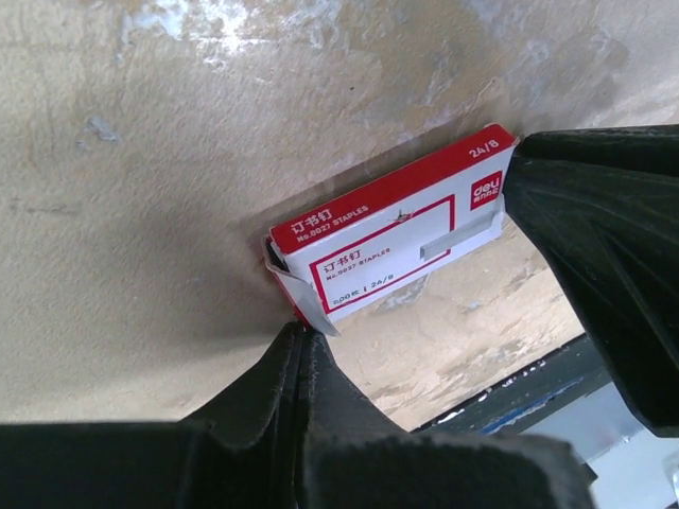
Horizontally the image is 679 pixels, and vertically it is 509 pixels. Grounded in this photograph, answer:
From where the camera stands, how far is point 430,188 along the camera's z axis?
11.6 cm

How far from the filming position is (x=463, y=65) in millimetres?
112

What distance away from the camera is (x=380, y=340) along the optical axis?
0.598 feet

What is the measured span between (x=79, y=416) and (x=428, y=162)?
122 millimetres

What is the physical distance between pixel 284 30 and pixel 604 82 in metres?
0.11

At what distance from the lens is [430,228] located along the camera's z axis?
0.415 ft

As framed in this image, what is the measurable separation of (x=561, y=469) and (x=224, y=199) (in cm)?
8.8

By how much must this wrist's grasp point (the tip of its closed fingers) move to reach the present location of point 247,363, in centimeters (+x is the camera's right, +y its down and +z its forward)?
(-1.9, 1.1, 0.3)

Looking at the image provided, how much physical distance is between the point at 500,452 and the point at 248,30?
0.08 meters

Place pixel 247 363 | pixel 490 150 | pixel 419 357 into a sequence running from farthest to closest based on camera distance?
pixel 419 357
pixel 247 363
pixel 490 150

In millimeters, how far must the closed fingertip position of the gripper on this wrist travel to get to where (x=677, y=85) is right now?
155

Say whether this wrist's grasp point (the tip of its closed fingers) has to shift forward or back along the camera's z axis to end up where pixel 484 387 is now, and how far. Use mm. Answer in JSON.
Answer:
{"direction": "forward", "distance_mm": 134}

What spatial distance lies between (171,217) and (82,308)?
3.2cm

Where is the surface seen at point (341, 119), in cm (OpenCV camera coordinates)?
(0.0, -3.1, 10.5)

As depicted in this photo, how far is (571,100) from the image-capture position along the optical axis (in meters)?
0.14

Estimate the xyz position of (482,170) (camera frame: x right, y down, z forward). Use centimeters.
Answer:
(3.7, -2.2, 12.1)

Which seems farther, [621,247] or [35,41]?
[621,247]

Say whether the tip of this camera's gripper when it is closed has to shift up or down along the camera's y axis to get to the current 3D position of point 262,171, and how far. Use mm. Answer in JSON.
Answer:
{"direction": "up", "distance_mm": 45}

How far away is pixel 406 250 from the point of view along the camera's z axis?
0.13 m

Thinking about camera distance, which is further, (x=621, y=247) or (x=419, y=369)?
(x=419, y=369)

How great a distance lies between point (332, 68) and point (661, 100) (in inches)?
5.26

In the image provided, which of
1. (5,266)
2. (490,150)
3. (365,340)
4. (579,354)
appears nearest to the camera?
(5,266)

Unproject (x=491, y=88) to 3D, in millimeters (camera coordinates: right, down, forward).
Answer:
(40, -44, 121)

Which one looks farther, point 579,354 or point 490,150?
point 579,354

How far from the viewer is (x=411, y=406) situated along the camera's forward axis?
24.7 centimetres

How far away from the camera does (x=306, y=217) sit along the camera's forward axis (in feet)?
0.37

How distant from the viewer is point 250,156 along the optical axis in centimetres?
10.1
